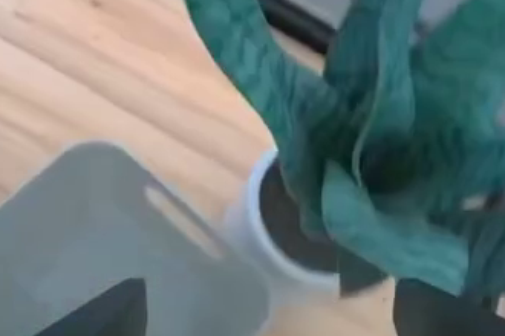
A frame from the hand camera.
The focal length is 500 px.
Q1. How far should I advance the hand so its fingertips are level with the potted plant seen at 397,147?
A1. 0.113m.

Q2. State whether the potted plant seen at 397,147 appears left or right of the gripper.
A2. Right.

